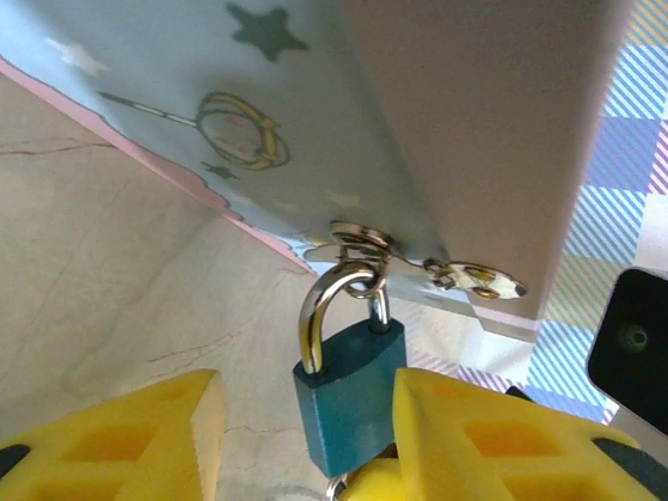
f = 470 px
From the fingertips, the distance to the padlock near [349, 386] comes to 0.3 in.
